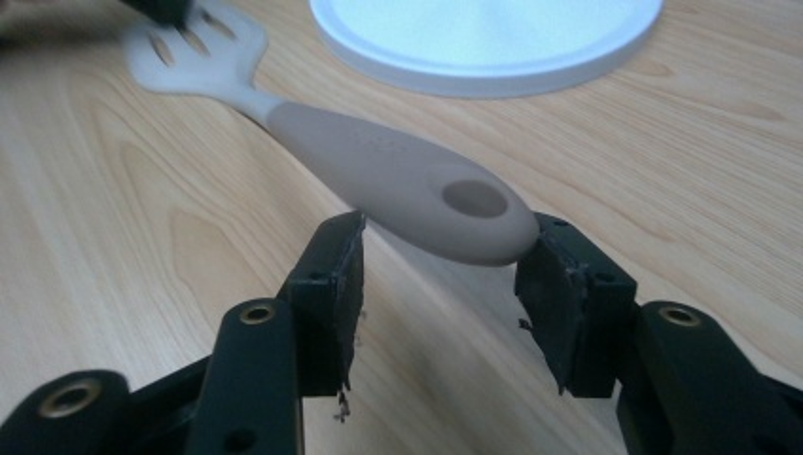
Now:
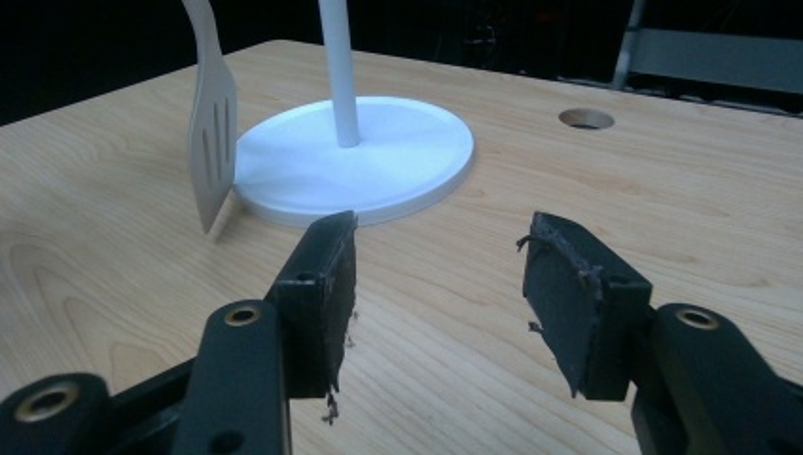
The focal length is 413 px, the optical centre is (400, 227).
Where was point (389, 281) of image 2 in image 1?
[526, 182]
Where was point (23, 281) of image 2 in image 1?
[81, 116]
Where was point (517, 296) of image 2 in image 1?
[721, 236]
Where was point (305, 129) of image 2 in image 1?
out of view
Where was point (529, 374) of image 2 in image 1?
hidden
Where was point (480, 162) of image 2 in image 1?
[664, 24]
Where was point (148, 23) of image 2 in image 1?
out of view
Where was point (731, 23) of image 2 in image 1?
out of view
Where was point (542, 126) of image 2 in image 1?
out of view
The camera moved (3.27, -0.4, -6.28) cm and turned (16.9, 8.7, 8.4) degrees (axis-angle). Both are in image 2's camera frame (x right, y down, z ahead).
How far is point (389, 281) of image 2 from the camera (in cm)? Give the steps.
Same point in image 1: (526, 182)
Lens distortion: small
With the camera's turn undone = (526, 182) rotated by (-16.9, -8.7, -8.4) degrees = (462, 291)
Shift in x = 462 - 389 = 73 px
Pixels from centre = 462 - 400 = 62 px
Depth = (focal length · move right - pixels from centre · move ahead) / shift = (413 · 3.27 - 62 · (-6.28)) / 73 = (1350.51 - (-389.36)) / 73 = 1739.87 / 73 = 23.8 cm
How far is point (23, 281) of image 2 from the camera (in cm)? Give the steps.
Same point in image 1: (81, 116)
Lens distortion: small
With the camera's turn undone = (81, 116) rotated by (-16.9, -8.7, -8.4) degrees = (-31, 292)
Shift in x = -31 - 23 = -54 px
Pixels from centre = -31 - 400 = -431 px
Depth = (focal length · move right - pixels from centre · move ahead) / shift = (413 · 3.27 - (-431) · (-6.28)) / (-54) = (1350.51 - 2706.68) / (-54) = -1356.17 / (-54) = 25.1 cm
